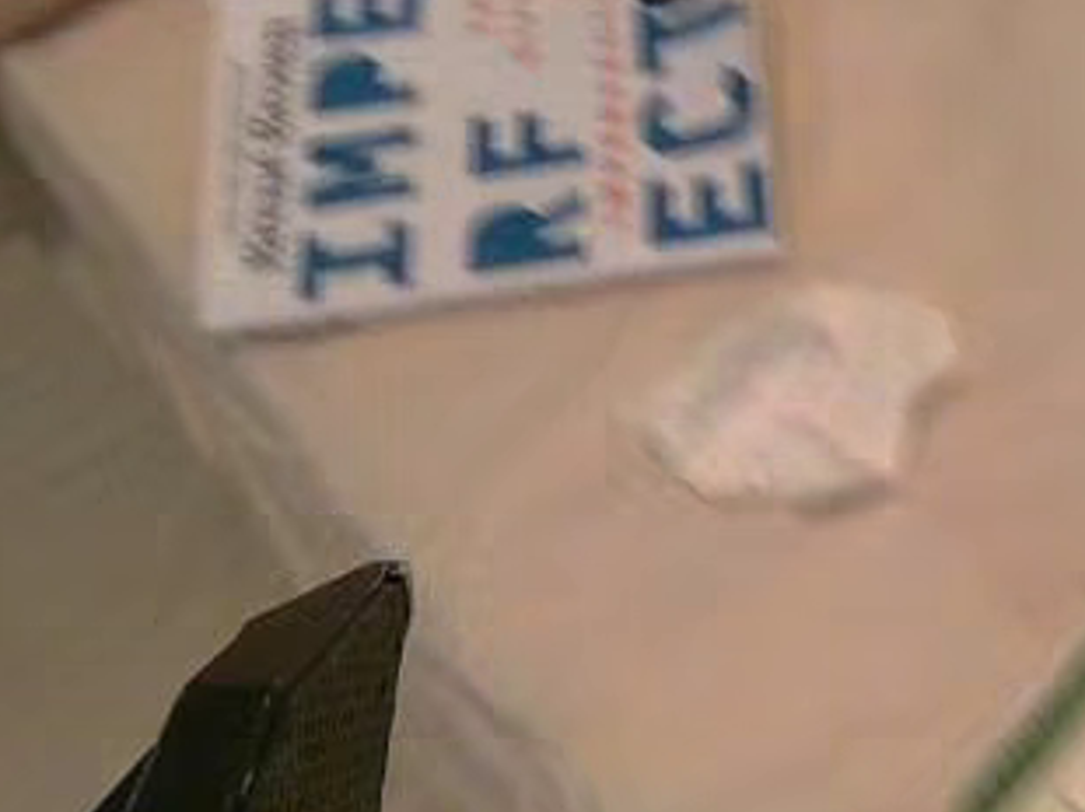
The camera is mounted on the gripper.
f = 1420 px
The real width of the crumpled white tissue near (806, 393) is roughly 78 millimeters.
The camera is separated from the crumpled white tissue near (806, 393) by 384 millimeters.
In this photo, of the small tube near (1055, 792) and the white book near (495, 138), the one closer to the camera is the small tube.
